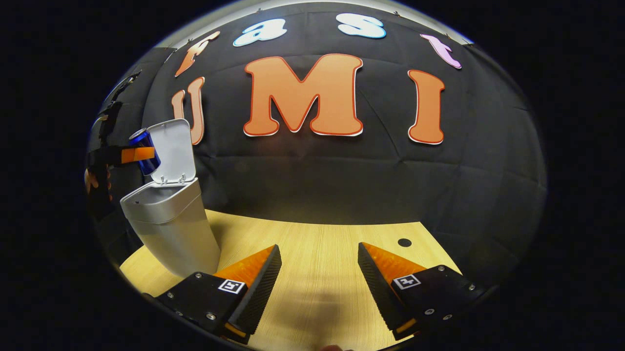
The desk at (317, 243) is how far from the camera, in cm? 45.9 centimetres
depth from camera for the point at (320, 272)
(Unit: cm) 34.4 centimetres
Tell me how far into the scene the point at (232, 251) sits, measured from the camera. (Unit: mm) 394 millimetres
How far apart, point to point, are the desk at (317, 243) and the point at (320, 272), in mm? 125 millimetres
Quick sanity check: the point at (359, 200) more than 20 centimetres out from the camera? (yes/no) yes
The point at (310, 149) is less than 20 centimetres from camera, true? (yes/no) no
